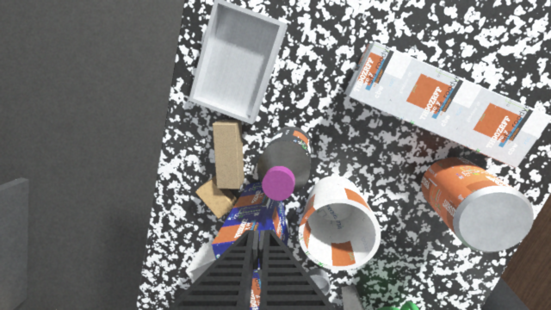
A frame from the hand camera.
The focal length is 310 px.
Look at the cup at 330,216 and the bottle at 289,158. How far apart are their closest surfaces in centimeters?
2.5

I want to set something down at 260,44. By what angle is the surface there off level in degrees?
0

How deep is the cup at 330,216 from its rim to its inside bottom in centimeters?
9.4

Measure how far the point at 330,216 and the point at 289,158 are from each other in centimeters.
17.3

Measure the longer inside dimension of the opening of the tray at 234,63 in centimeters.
11.8

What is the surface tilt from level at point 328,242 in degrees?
84

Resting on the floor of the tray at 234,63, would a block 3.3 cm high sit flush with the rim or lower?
no

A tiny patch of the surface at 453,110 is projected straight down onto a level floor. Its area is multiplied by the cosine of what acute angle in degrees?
0

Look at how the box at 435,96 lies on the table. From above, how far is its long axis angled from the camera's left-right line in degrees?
22

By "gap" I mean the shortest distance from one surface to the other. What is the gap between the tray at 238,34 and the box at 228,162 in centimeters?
0.6

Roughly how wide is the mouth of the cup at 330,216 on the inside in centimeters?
8.1

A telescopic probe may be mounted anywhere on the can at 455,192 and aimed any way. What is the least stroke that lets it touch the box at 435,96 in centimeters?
1.6

